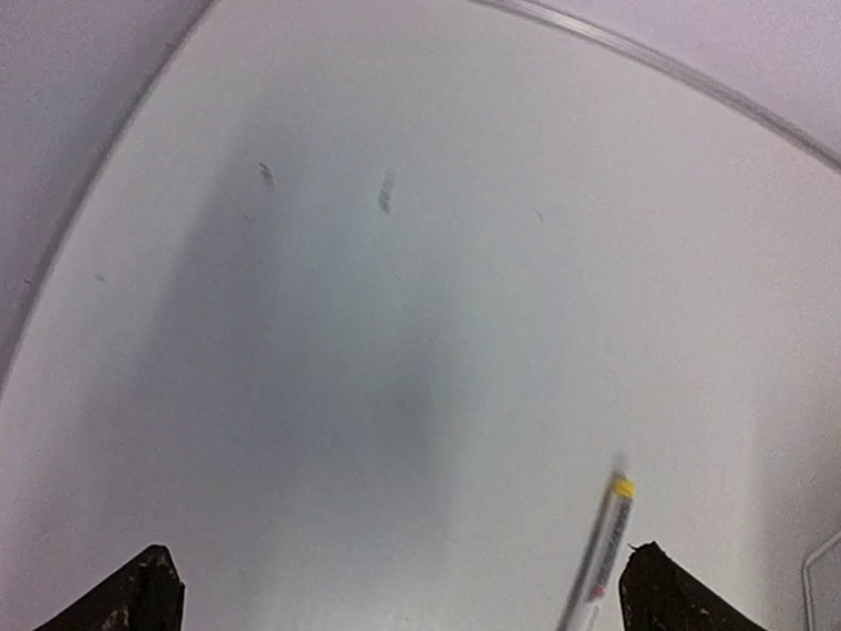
1. How far forward until the jaws are level with the marker (metres)?
0.075 m
2. Operator here: in the gripper camera, should I jog up or down to aim at the marker?
down
3. Need the left-right offset of the marker wrt the fingertips. Answer in metres.
0.090 m right
